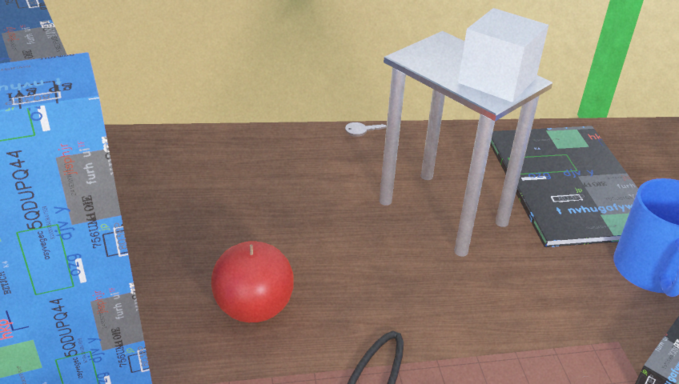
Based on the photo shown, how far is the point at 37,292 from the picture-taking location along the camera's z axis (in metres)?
0.499

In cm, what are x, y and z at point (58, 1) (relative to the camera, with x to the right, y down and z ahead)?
(-100.3, -68.0, 266.8)

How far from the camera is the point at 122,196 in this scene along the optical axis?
2.650ft

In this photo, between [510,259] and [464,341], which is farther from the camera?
[510,259]

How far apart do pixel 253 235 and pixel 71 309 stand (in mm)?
270

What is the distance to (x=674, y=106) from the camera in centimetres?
227.9

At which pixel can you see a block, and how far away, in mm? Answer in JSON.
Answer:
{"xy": [502, 54], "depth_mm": 638}

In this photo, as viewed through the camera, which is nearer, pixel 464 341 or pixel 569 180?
pixel 464 341

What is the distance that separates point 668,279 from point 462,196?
0.228 m

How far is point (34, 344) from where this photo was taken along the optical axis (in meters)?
0.526

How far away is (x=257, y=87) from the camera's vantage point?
2.264 metres

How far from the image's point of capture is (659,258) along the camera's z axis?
0.704 metres

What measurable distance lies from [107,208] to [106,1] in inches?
94.99

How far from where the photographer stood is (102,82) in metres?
2.251

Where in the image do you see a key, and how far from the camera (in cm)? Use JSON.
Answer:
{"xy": [361, 129], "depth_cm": 92.2}

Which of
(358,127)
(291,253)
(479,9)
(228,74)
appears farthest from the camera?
(479,9)

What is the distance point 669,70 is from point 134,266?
2209 mm

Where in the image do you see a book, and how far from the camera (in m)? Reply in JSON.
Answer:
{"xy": [570, 185], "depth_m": 0.841}

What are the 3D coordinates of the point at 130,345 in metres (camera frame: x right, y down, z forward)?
(-0.157, 0.115, 0.561)

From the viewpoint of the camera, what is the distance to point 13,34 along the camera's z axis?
0.674m
